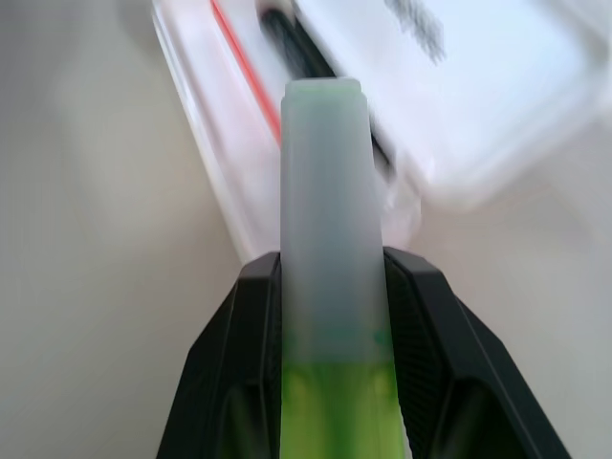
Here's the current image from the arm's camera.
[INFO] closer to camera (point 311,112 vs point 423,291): point 423,291
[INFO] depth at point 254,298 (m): 0.070
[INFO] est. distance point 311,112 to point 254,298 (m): 0.059
